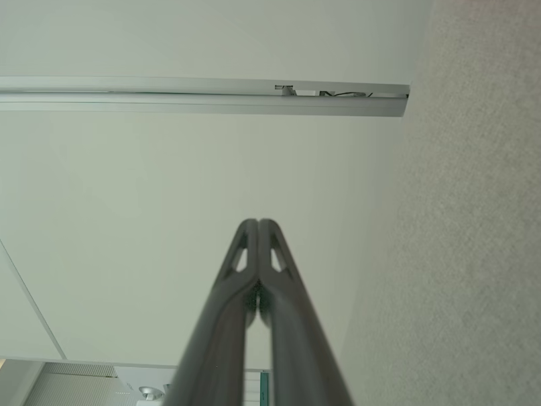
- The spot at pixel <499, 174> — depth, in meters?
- 0.202 m
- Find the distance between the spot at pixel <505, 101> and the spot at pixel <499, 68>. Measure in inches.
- 0.9 in
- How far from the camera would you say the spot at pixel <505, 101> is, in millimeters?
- 199 mm
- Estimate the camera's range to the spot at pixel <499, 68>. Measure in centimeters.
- 20.5 cm
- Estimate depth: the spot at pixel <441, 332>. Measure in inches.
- 10.1 in
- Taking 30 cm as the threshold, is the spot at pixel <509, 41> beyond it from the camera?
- no
